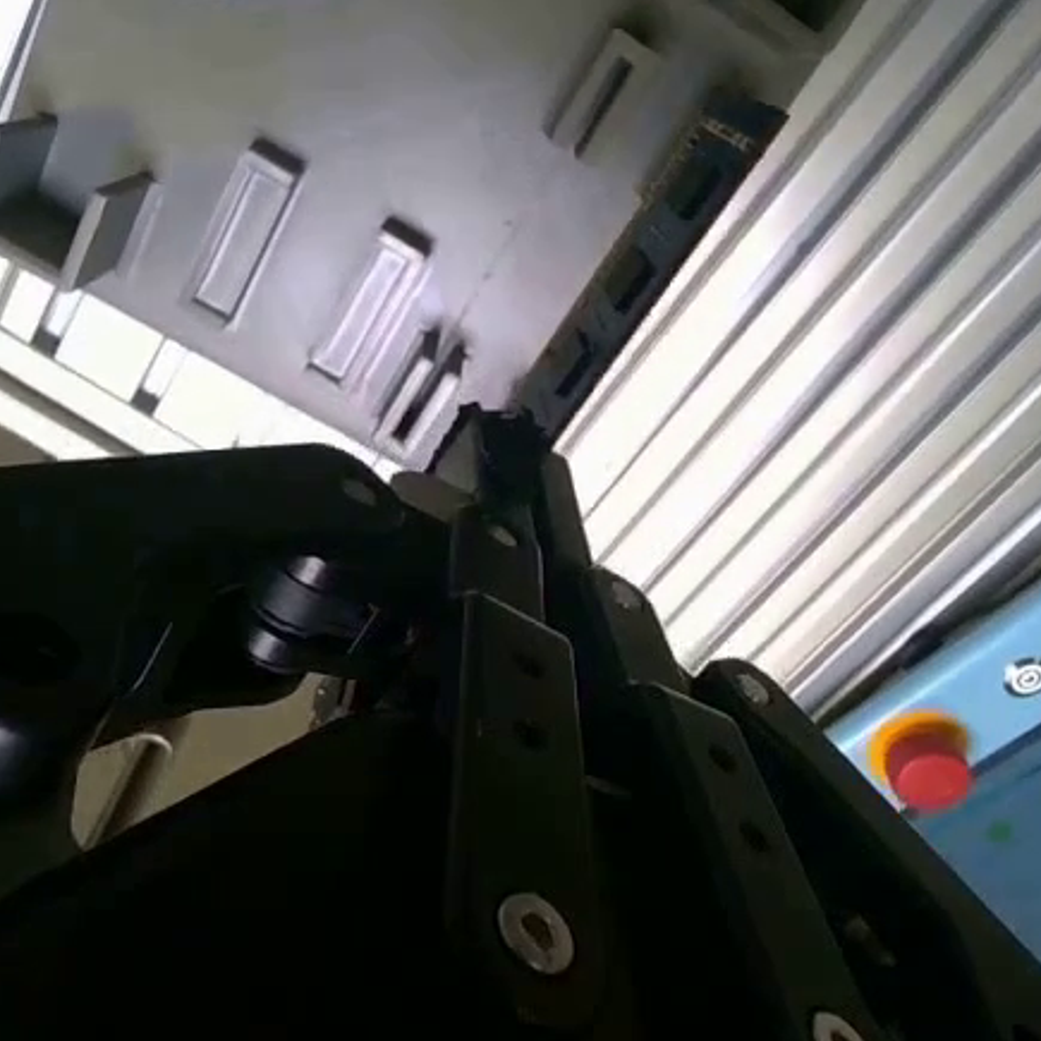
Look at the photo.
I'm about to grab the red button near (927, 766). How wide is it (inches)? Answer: Looks like 1.1 inches.
